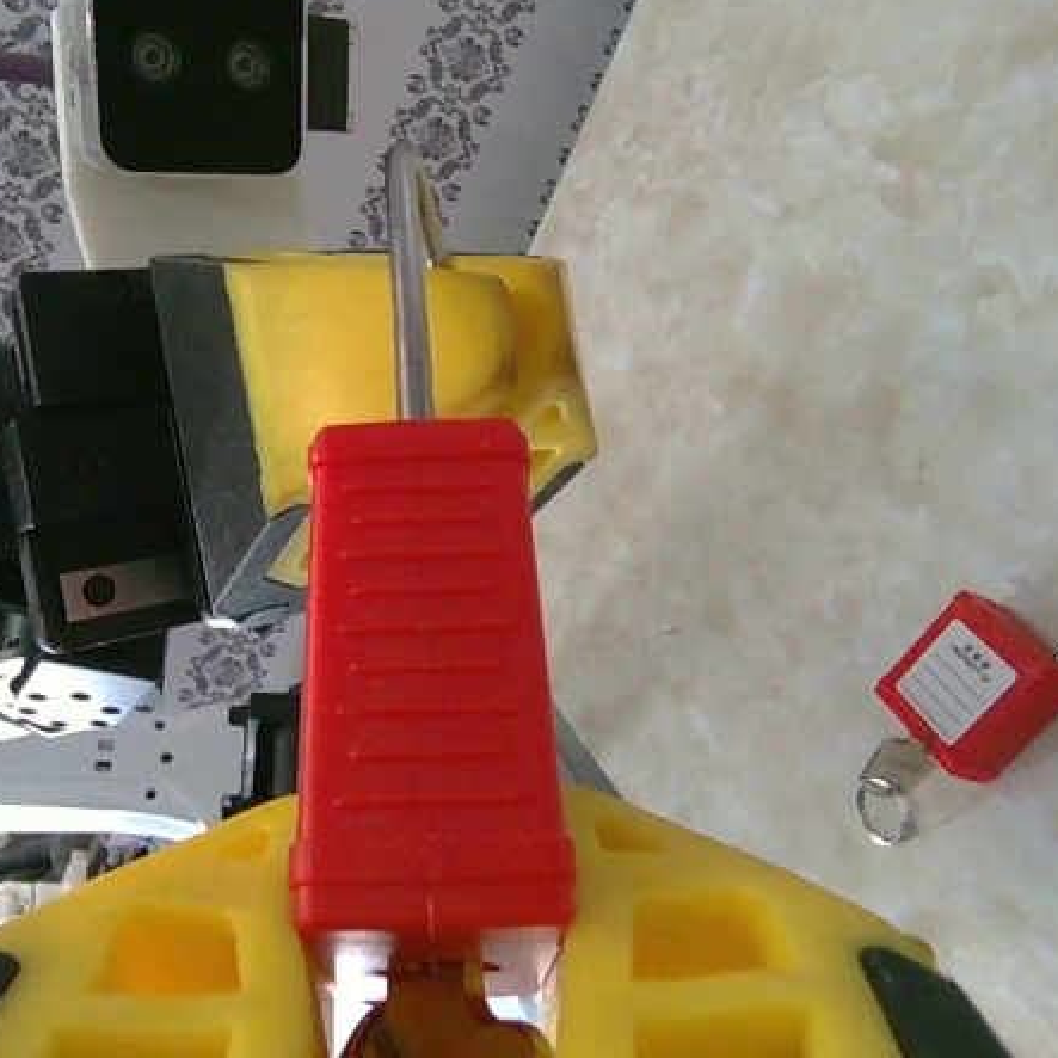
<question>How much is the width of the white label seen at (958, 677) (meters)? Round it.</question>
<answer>0.03 m</answer>
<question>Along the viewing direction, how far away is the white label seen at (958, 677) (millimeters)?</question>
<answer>288 mm</answer>
